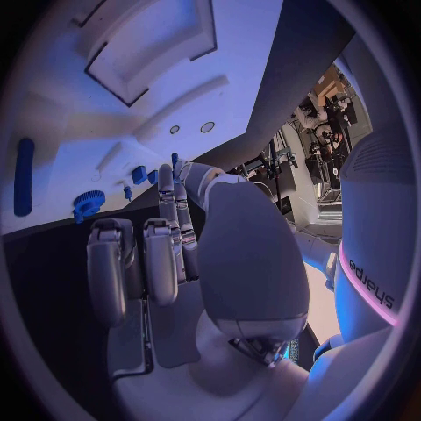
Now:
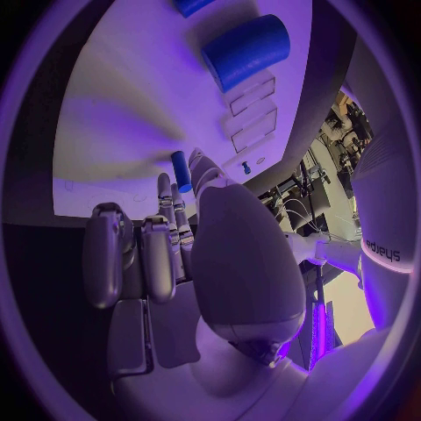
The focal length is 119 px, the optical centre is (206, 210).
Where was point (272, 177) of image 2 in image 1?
[234, 154]
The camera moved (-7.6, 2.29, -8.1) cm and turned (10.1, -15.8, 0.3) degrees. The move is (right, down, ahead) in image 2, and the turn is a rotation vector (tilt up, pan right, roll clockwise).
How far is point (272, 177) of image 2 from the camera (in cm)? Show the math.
In image 1: (234, 154)
Lens distortion: too large to triangulate
Depth: about 46.6 cm
